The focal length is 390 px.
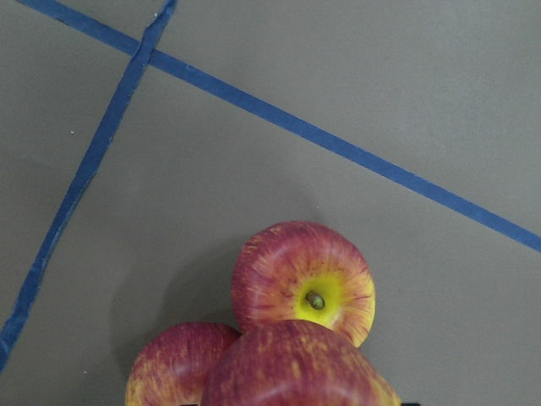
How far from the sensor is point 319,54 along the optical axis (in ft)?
0.79

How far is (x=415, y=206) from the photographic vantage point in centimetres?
24.7

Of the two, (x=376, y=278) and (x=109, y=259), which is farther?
(x=376, y=278)

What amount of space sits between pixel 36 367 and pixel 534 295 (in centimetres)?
30.8

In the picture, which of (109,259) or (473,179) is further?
(473,179)

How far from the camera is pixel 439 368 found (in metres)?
0.25

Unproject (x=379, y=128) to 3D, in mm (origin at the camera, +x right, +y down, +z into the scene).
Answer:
(68, -48, 244)

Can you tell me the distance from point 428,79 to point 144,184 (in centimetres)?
18.8

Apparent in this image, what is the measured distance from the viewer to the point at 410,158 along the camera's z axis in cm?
24.7

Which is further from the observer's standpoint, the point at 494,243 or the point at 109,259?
the point at 494,243

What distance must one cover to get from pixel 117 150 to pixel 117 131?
0.43 inches

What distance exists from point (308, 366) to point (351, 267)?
0.189 ft

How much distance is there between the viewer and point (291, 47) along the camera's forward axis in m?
0.24

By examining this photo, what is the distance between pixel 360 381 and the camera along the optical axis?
0.437 feet

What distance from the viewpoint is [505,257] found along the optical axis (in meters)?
0.26

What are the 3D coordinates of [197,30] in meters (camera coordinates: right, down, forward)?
(-0.043, -0.102, 0.229)

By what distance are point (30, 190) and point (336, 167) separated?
175mm

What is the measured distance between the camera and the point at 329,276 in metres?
0.18

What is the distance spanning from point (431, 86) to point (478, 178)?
66 millimetres

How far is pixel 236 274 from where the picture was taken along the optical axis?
0.19 meters

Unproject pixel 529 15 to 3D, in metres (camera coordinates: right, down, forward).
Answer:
(0.173, -0.126, 0.260)
